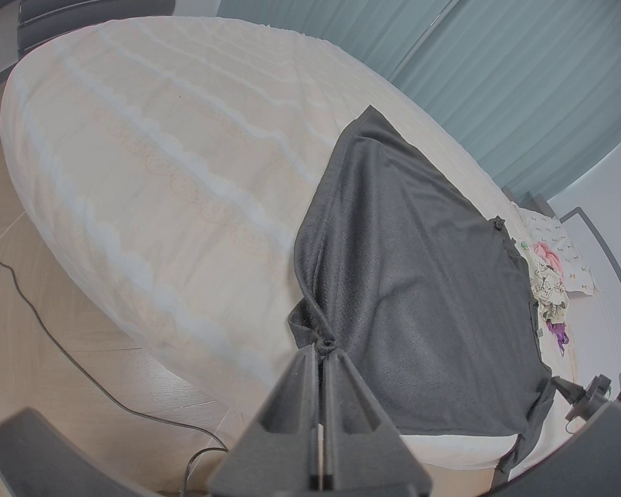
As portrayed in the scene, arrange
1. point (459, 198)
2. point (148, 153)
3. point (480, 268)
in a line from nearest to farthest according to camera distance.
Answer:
point (148, 153) < point (480, 268) < point (459, 198)

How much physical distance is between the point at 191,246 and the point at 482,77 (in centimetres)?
184.2

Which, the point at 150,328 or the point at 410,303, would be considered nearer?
the point at 150,328

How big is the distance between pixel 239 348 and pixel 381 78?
129.3 cm

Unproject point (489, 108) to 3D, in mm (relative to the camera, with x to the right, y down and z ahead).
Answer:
(1253, -981, 999)

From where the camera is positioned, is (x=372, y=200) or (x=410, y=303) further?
(x=372, y=200)

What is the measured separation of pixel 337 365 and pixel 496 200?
1.059 meters

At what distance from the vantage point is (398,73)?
1128 mm

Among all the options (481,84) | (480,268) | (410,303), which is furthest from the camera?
(481,84)

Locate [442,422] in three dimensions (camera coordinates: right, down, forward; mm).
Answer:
(100, 135, 116)

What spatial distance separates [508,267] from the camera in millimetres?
328

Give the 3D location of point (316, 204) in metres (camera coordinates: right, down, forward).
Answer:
(0.004, -0.034, 0.161)

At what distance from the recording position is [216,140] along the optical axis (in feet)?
0.499

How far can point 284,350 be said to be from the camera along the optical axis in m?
0.109

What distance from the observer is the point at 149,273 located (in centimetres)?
9.9

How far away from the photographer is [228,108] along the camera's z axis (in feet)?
0.585

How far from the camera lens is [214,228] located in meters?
0.121

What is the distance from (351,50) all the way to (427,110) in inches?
27.79

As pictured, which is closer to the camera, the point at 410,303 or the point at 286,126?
the point at 410,303

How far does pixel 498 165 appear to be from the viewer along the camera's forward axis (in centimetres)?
123.0

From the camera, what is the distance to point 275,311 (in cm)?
11.6

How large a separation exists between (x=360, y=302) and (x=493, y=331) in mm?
217

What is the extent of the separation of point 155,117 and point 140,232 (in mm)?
108
